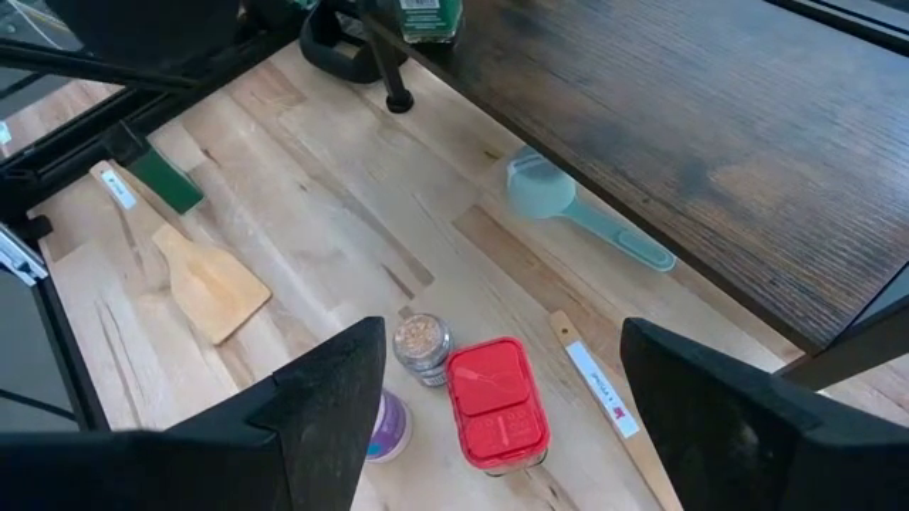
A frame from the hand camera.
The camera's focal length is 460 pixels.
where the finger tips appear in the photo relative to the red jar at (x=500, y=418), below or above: above
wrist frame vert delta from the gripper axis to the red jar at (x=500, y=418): 11 cm down
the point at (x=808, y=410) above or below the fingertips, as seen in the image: below
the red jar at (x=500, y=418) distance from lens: 25 cm
